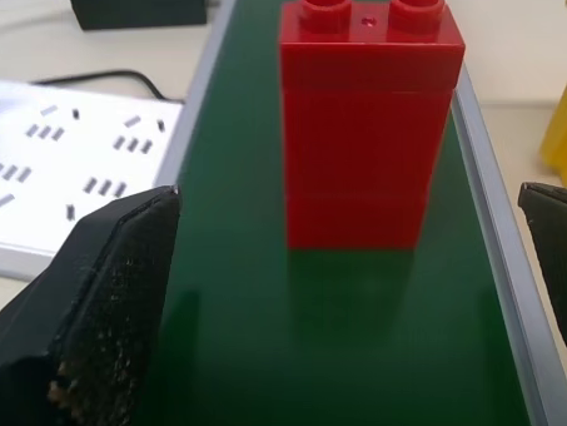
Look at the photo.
What's the distance from my viewpoint to the block, in inches? Round it. Spell it out.

four inches

